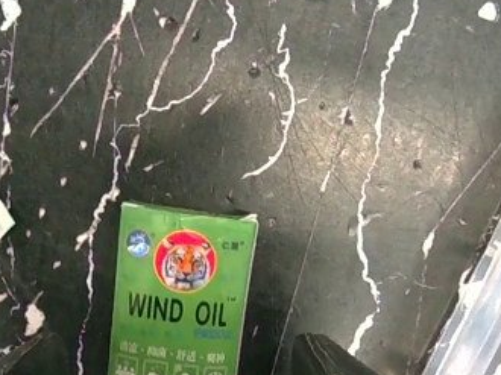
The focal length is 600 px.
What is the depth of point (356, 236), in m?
0.164
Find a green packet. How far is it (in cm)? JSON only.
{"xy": [182, 260], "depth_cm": 14.4}
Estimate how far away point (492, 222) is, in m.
0.163
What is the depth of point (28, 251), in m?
0.166
